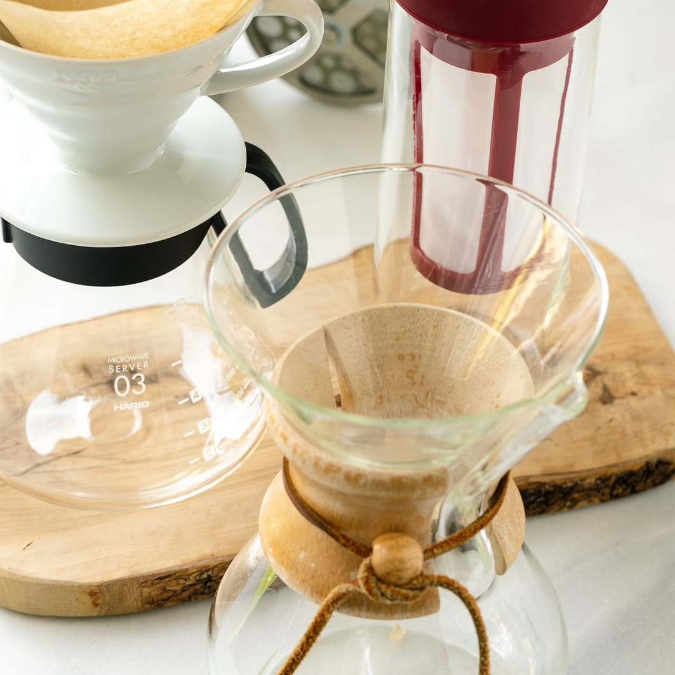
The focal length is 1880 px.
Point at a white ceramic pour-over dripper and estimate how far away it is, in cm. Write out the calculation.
Position in the image: (126, 88)
Endpoints: (12, 88), (318, 45)
Span in pixels = √((318 - 12)² + (88 - 45)²) = 309 px
True span ≈ 11.3 cm
Depth = focal length · true span / span in pixels = 1880 · 11.3 / 309 = 68.8 cm
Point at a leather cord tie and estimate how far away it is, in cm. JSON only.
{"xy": [378, 595], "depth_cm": 66.8}
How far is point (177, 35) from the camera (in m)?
0.679
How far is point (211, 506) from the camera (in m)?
0.826
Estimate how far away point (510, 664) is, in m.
0.740
